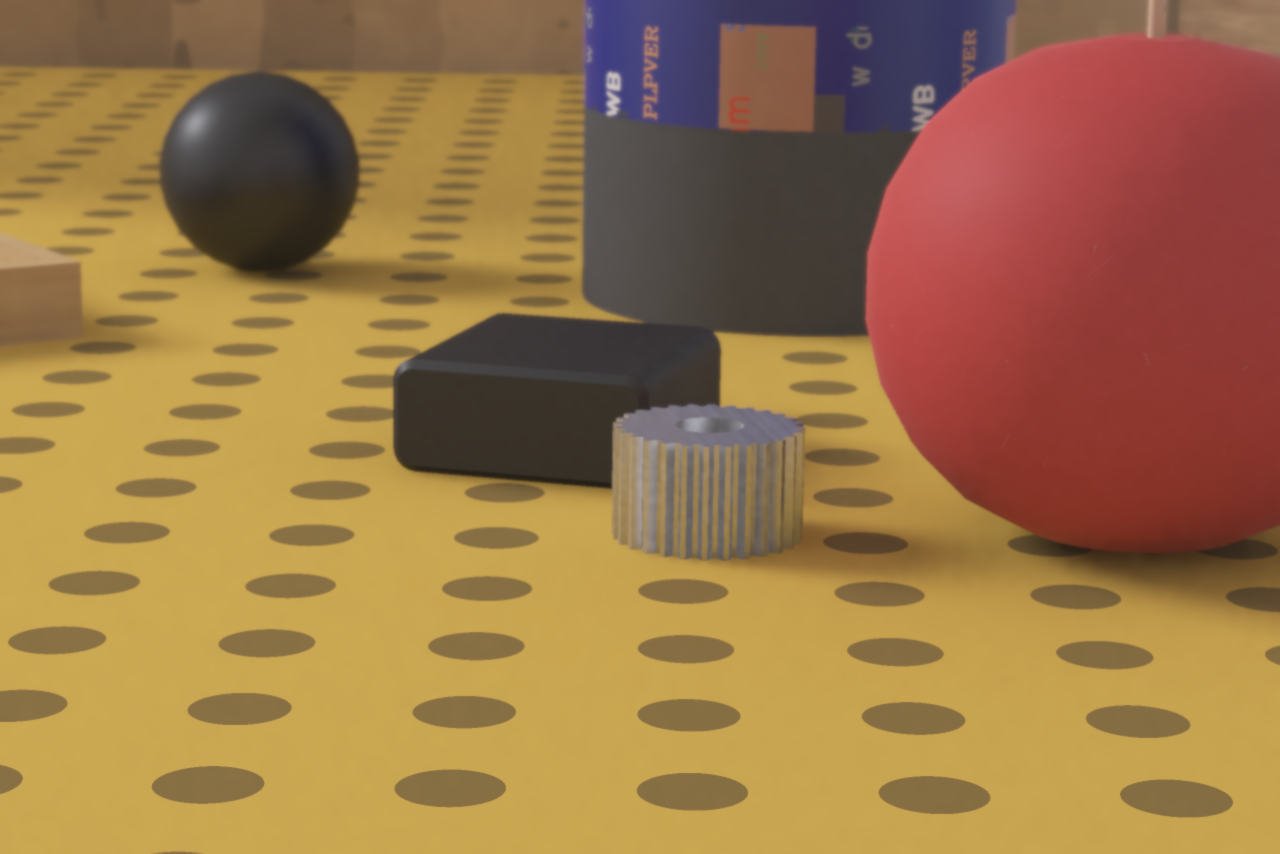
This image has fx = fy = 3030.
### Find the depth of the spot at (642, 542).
17.0 in

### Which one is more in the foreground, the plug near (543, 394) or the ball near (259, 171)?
the plug

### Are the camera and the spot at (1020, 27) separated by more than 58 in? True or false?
false

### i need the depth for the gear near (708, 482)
16.8 in

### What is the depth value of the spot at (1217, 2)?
192.4 in

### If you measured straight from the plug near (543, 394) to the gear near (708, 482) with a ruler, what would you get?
2.0 in

